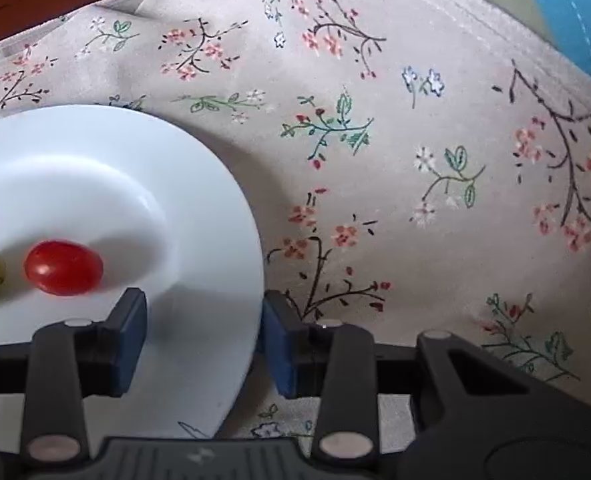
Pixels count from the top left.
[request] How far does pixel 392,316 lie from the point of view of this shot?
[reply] Pixel 392,316 sits about 17.3 cm away.
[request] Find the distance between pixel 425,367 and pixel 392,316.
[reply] roughly 8.8 cm
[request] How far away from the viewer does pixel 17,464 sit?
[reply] The depth is 5.2 cm.
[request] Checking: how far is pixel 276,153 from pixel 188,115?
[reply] The distance is about 4.7 cm.
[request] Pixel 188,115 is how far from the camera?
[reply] Somewhere near 22.4 cm.
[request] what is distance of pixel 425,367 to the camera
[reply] It's about 8.6 cm away.
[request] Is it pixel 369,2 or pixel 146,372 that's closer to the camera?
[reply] Pixel 146,372, I think.
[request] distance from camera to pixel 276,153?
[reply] Maybe 21.5 cm.
